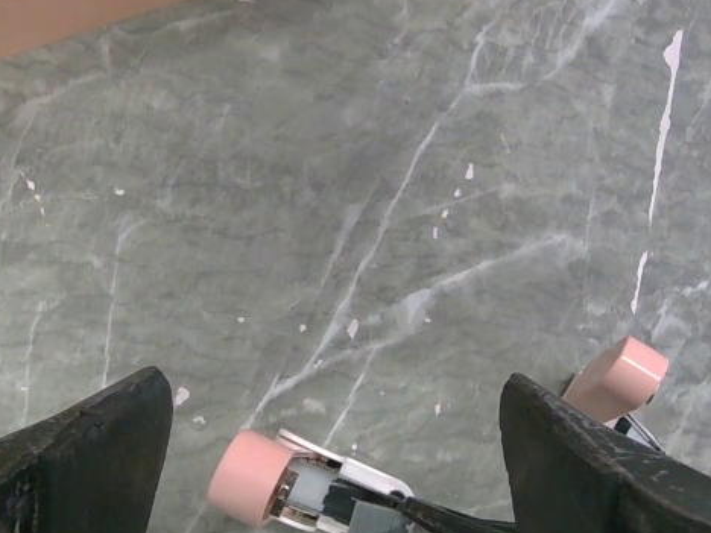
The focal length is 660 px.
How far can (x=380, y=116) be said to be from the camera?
260 mm

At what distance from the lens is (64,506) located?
0.09 meters

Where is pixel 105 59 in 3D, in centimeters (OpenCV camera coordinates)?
(-8.3, -6.8, 22.2)

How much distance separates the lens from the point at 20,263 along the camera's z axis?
8.16 inches

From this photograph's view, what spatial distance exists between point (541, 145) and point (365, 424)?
0.14 m

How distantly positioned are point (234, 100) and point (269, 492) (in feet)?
0.46

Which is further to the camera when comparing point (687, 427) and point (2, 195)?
point (687, 427)

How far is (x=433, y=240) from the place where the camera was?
26.5 cm

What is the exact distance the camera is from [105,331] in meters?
0.21

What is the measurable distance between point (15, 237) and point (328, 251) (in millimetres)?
105

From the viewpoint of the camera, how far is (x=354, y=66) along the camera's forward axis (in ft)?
0.84

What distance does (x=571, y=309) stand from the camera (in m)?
0.29

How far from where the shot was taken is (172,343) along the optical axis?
22.3 cm

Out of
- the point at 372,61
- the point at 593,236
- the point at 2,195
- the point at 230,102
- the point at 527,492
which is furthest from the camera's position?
the point at 593,236

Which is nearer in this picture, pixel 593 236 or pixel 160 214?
pixel 160 214

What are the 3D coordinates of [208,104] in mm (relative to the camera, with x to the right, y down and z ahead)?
(-51, -57, 234)

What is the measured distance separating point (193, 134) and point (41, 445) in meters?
0.15

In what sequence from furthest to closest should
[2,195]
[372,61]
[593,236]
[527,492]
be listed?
[593,236] → [372,61] → [2,195] → [527,492]

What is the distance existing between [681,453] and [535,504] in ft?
0.78

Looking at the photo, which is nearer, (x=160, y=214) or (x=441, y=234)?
(x=160, y=214)

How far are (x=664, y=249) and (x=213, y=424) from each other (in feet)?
0.74

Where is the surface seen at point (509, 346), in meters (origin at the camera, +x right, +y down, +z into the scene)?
(0.065, 0.034, 0.276)

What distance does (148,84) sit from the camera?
0.23 meters
